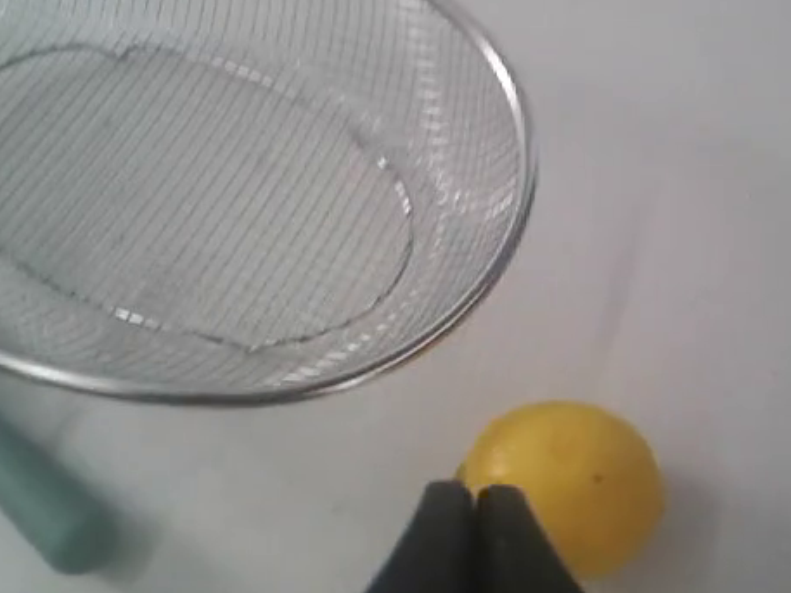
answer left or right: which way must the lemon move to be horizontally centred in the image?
left
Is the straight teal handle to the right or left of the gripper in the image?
left
